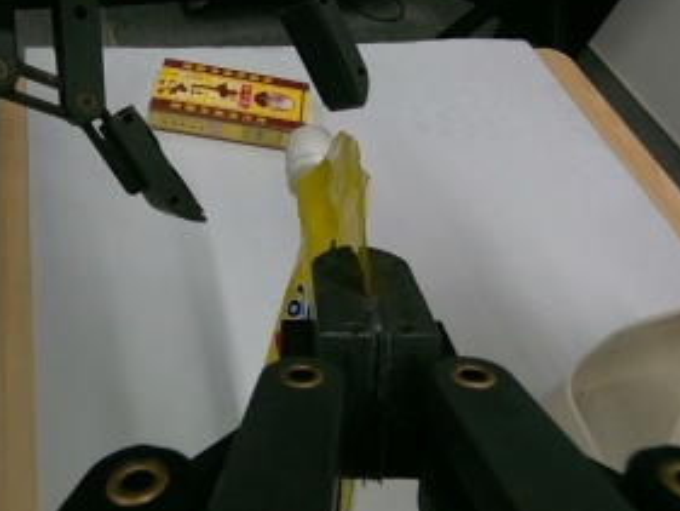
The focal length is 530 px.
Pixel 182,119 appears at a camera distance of 39.8 centimeters.
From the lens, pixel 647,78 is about 156.7 centimeters away.
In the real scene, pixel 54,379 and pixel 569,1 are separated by 155.4 centimeters, point to point.
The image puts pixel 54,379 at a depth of 28.6 centimeters.
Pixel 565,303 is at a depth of 39.4 centimeters.
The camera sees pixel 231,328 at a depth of 32.6 centimeters.
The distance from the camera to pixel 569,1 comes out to 141.8 centimeters.
